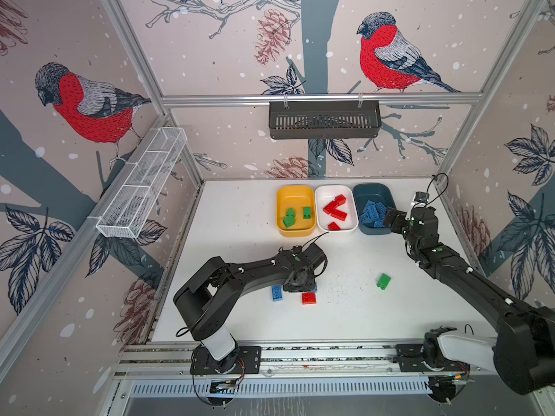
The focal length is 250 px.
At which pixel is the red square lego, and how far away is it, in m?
(340, 199), 1.115 m
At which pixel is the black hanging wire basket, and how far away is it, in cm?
(358, 122), 107.8 cm
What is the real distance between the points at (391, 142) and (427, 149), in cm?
17.6
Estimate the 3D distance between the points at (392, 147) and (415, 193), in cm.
45.7
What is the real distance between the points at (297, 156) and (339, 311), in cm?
69.3
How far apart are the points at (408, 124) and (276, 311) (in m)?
0.905
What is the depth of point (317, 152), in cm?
117.4
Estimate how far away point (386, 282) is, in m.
0.873
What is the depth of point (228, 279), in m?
0.494
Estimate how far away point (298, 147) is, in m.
1.147
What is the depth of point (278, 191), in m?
1.102
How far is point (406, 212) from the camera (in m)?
0.763
